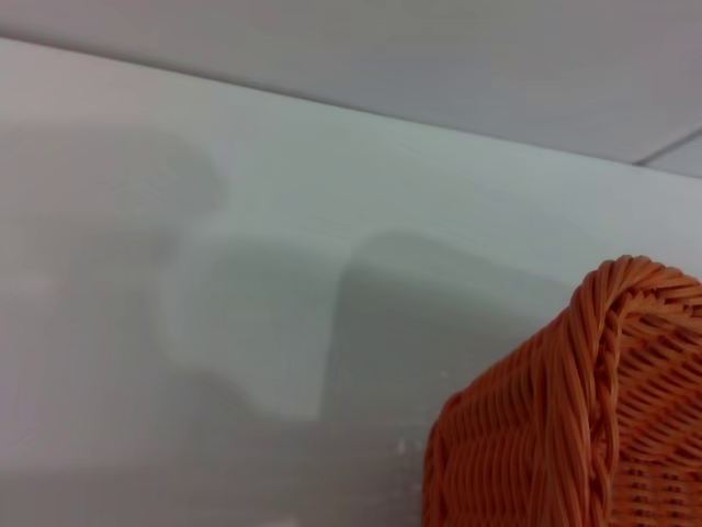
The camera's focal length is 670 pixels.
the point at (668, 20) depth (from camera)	27.4 centimeters.
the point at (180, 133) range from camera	31.0 centimeters.
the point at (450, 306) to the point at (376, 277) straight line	4.1 centimeters.
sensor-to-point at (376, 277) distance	32.3 centimeters.
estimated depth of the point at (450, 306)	33.2 centimeters.
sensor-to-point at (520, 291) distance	35.3 centimeters.
